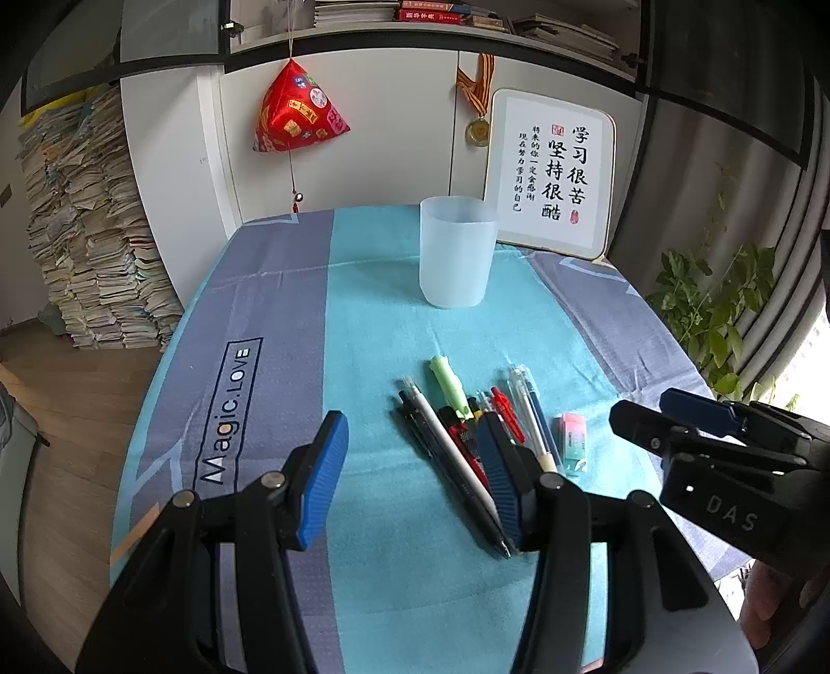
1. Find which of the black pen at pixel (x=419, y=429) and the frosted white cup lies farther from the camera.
the frosted white cup
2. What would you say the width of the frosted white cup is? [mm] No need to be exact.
67 millimeters
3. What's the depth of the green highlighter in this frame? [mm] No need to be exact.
232 millimeters
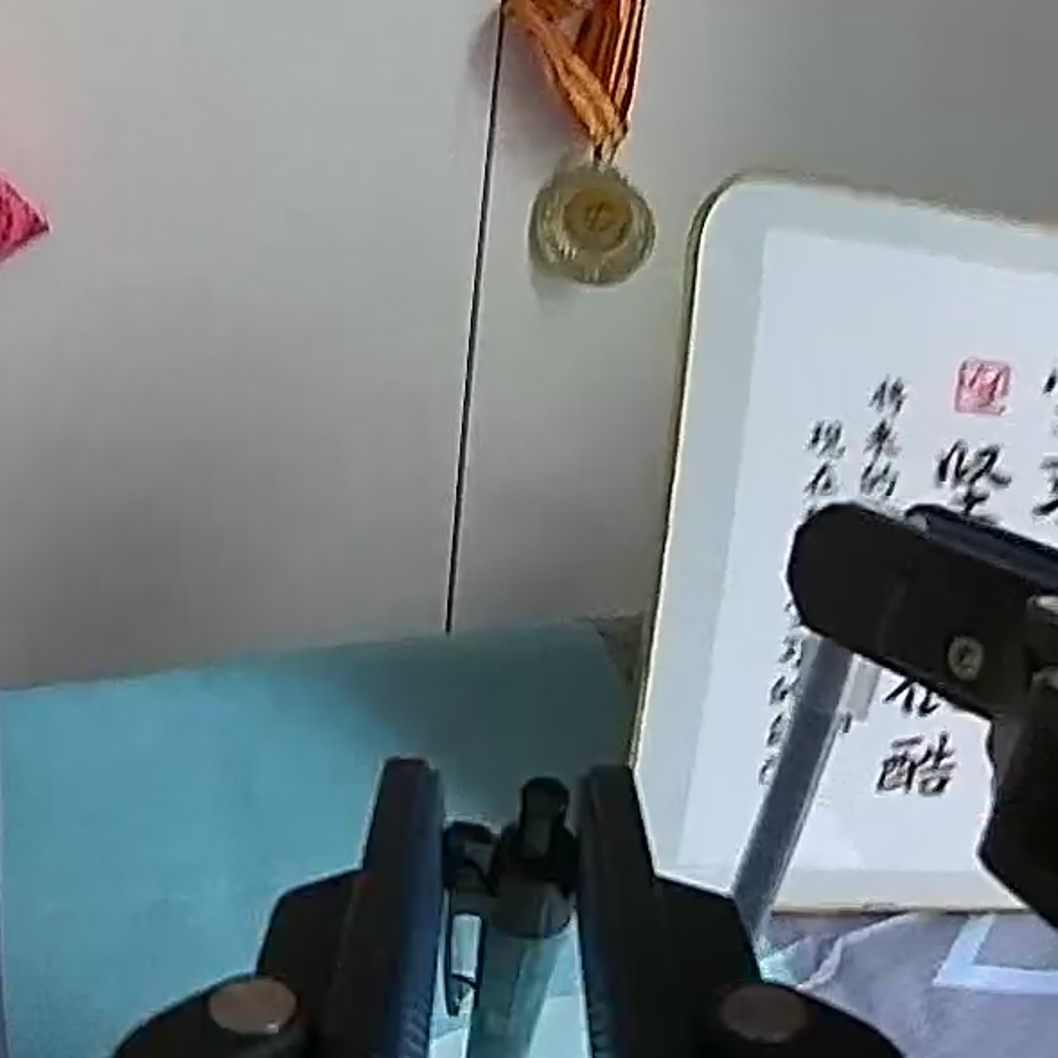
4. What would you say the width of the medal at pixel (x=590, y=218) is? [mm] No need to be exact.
69 millimeters
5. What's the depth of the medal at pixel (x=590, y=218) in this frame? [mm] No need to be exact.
570 millimeters
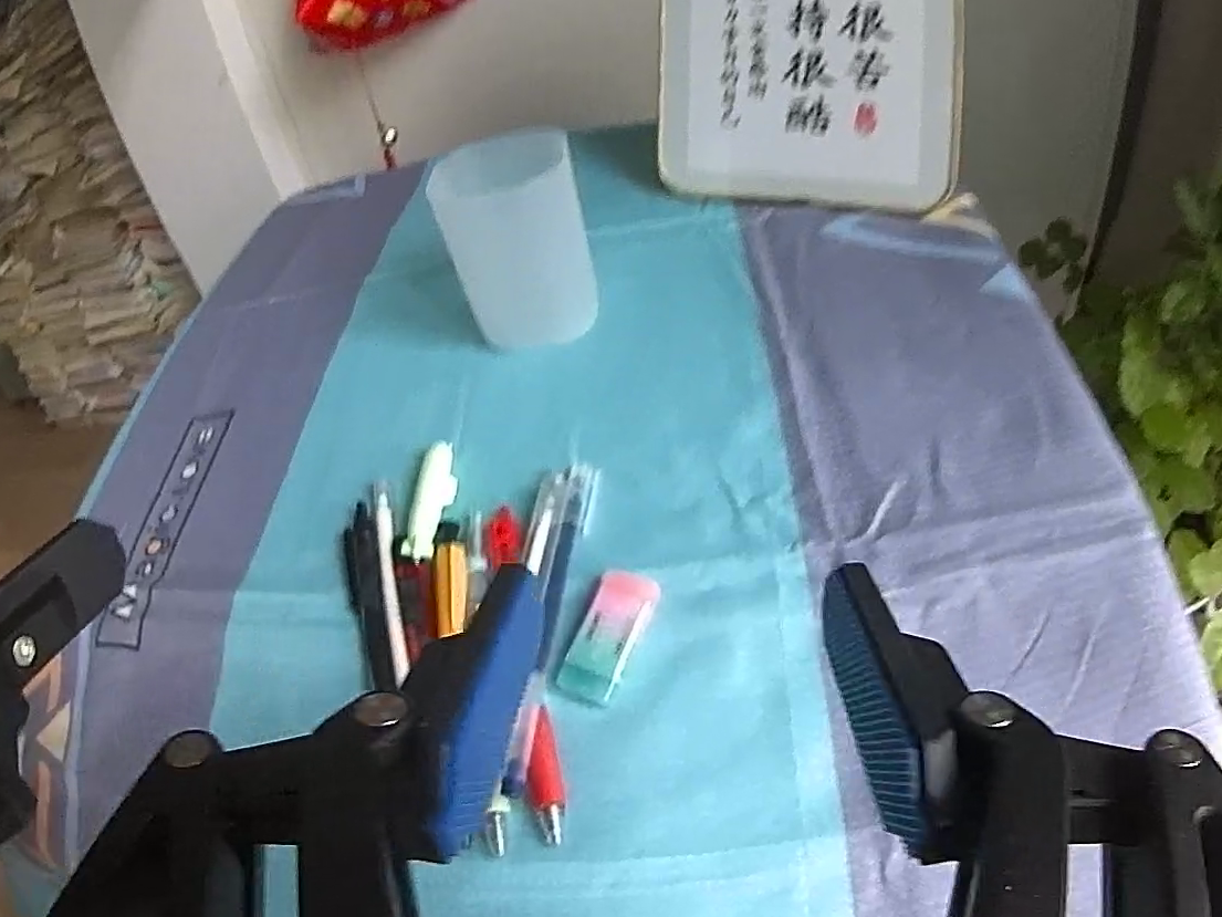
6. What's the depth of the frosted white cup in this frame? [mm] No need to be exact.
285 millimeters
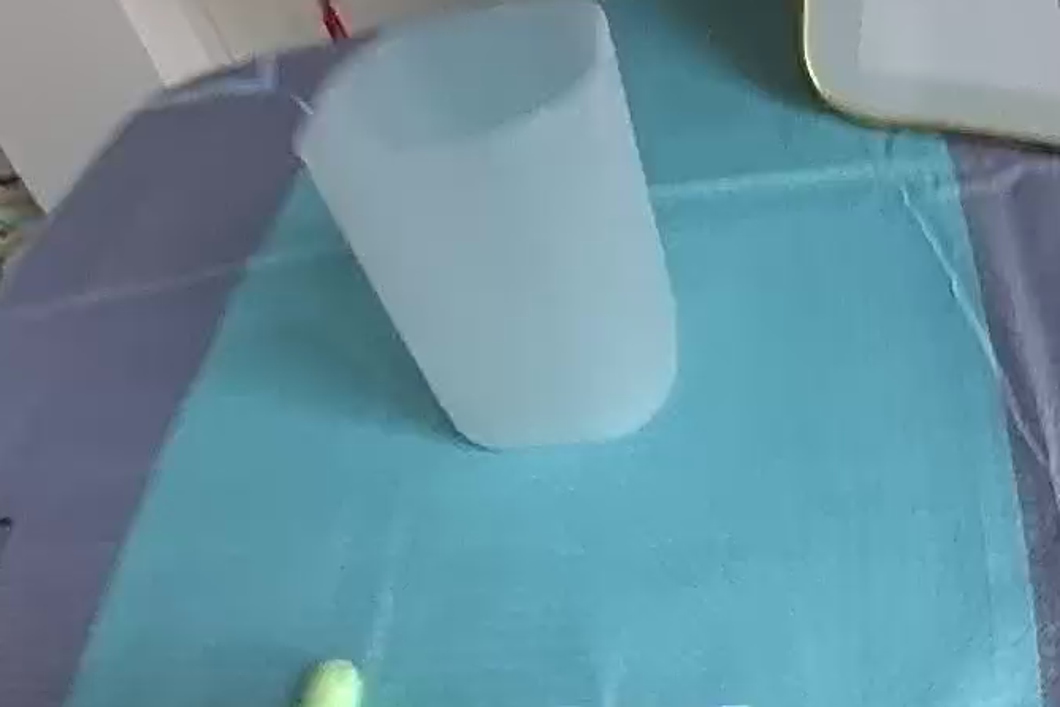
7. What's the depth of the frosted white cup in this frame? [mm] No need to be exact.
175 millimeters
